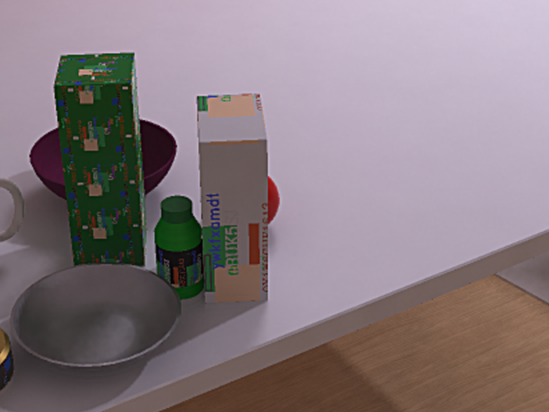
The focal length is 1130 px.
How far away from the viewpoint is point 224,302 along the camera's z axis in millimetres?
1087

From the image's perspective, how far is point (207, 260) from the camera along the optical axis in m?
1.06

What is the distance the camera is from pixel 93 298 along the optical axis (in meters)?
1.08

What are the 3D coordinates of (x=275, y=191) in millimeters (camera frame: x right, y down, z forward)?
(1, -15, 1172)

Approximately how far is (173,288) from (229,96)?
188 mm

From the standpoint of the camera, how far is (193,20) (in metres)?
1.68

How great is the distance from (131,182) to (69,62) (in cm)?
12.9

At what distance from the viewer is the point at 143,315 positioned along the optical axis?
3.474 feet

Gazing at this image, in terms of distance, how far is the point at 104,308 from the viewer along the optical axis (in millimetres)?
1072

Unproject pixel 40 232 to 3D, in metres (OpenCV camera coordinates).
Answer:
(-0.249, 0.028, 1.191)

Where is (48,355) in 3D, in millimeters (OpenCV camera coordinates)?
(-202, 134, 1002)

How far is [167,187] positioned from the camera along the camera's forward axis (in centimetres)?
127.1

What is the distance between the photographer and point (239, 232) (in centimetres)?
104.6

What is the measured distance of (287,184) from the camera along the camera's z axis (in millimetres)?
1275
